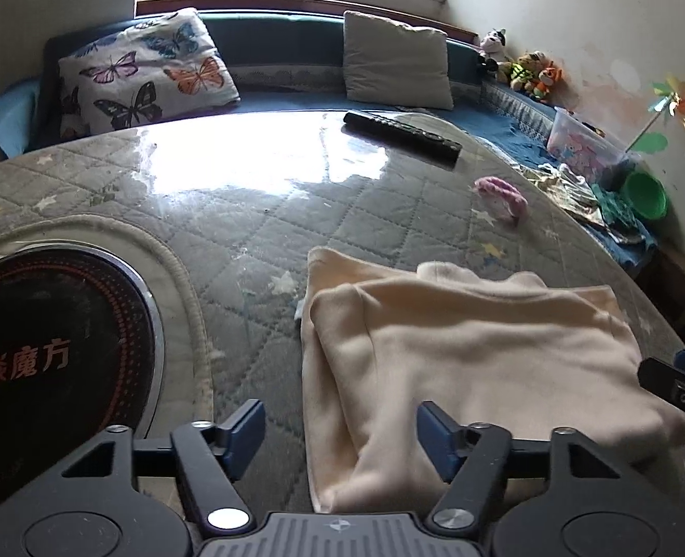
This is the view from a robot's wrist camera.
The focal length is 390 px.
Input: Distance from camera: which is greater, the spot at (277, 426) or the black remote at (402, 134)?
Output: The black remote at (402, 134)
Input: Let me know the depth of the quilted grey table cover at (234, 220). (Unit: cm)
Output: 30 cm
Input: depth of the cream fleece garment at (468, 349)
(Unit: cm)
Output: 22 cm
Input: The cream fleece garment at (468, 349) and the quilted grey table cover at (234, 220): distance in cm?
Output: 20 cm
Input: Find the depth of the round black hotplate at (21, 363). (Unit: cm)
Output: 18 cm
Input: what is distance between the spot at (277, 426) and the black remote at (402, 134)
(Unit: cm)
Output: 42 cm
